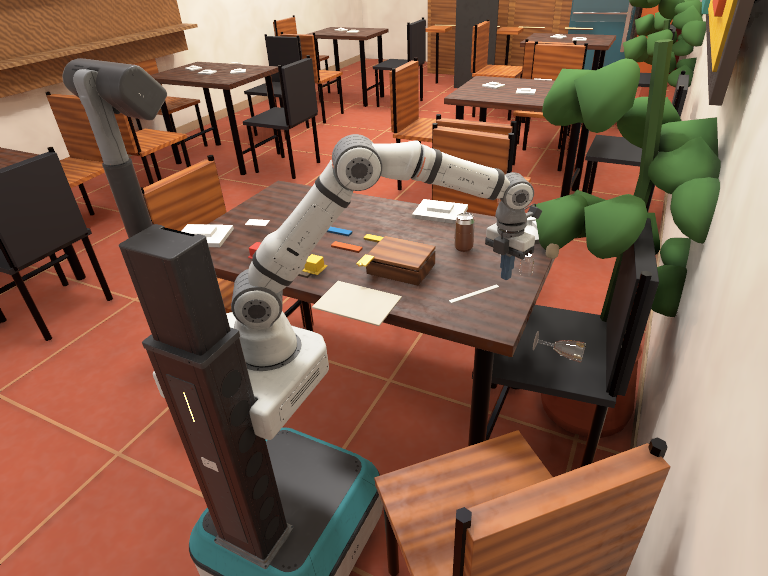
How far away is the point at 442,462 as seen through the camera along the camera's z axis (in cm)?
143.2

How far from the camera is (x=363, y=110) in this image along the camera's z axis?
597.2 cm

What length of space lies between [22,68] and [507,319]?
13.758 feet

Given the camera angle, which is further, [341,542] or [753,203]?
[341,542]

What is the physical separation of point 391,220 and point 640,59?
11.101ft

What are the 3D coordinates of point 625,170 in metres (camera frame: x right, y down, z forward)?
(1.936, -0.942, 4.202)

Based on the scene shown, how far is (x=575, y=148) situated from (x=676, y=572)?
9.127ft

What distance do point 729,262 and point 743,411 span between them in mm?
444

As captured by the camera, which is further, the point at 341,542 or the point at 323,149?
the point at 323,149

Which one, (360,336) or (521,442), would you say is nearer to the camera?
(521,442)

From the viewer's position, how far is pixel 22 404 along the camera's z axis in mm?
2318

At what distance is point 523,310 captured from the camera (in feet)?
4.830

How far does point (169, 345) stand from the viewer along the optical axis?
1048 mm

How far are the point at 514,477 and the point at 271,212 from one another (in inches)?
51.90

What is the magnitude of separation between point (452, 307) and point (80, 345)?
208.7cm

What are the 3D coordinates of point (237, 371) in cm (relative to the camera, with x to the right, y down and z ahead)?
(-30.9, 17.6, 110.6)

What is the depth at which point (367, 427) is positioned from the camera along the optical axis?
212.4 centimetres

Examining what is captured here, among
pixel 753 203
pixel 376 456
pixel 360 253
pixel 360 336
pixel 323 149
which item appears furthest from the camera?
pixel 323 149

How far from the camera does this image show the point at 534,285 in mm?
1572

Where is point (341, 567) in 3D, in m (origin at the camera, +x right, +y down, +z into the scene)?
(-0.122, 0.802, 1.504)

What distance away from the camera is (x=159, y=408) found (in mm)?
2262

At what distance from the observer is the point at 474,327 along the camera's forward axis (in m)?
1.419

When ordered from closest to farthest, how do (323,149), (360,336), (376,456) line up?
(376,456) → (360,336) → (323,149)
